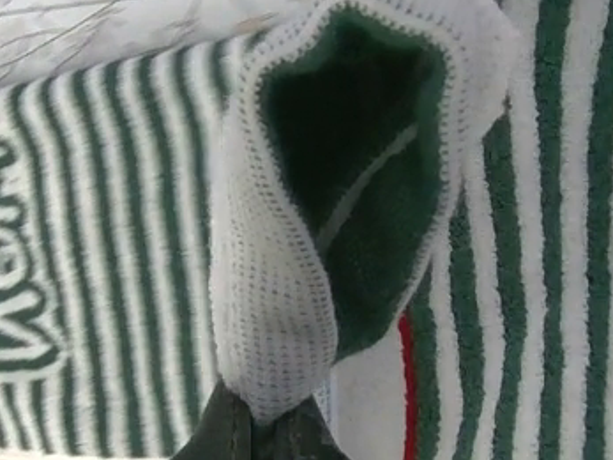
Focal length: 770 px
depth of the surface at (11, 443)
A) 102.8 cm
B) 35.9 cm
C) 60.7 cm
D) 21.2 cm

B

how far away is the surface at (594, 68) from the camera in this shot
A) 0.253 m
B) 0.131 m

A

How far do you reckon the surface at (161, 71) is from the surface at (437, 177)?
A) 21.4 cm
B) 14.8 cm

A

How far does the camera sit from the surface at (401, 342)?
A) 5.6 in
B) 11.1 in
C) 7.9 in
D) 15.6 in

B

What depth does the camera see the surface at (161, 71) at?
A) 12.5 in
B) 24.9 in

A

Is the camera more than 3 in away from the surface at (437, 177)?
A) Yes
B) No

A

